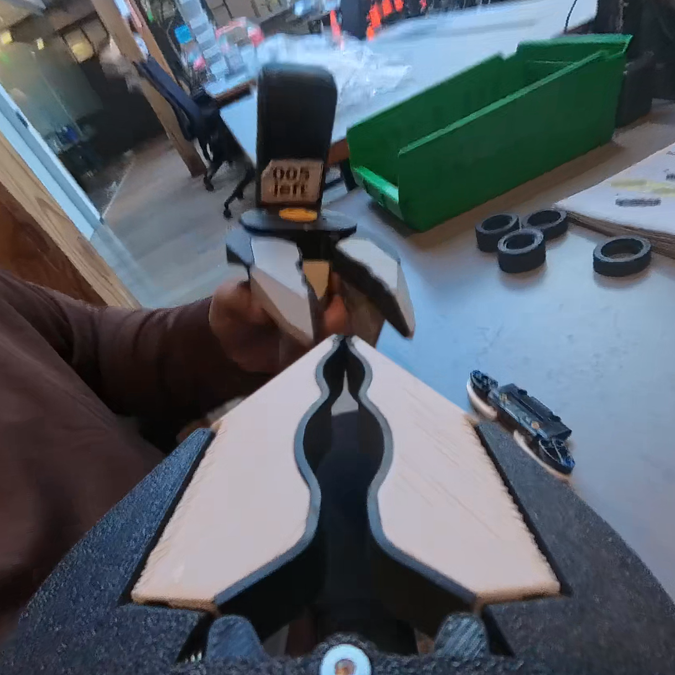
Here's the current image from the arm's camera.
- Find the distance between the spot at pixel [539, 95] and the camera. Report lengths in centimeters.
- Maybe 51.0cm.
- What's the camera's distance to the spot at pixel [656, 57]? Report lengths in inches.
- Around 23.4in.
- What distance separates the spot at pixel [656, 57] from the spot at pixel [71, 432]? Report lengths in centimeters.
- Roughly 77.5cm.
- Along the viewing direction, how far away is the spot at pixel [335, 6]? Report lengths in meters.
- It's about 5.297m away.
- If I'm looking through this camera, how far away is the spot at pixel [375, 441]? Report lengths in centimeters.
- I'd say 10.3cm.
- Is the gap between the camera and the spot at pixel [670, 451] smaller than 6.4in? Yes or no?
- No.
